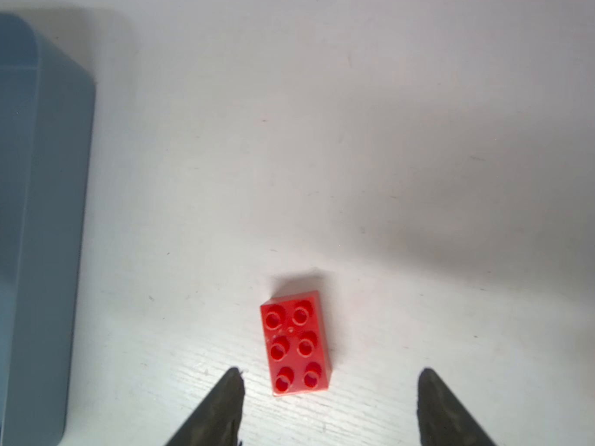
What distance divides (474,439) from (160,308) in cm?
19.0

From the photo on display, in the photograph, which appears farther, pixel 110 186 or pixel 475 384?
pixel 110 186

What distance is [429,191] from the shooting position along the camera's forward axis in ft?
0.554

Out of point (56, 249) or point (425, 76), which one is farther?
point (56, 249)

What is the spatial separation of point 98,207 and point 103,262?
0.036 m

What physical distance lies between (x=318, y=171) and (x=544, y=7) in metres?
0.164

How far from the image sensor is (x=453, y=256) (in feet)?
0.541

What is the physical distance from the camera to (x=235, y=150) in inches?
7.67

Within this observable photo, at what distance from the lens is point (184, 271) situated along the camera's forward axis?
20.0cm

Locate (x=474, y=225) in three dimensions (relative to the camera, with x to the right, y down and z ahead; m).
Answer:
(0.105, 0.001, 0.163)

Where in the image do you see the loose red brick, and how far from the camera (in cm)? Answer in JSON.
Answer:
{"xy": [296, 342], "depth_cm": 16.5}

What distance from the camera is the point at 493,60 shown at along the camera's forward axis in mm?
164

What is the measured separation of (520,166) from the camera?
0.159 metres

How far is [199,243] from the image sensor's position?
0.649 ft

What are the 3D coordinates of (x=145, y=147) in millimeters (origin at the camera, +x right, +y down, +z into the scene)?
(-102, -48, 209)

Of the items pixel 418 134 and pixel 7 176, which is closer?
pixel 418 134

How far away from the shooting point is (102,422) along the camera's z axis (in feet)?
0.687

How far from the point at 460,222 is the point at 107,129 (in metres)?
0.241
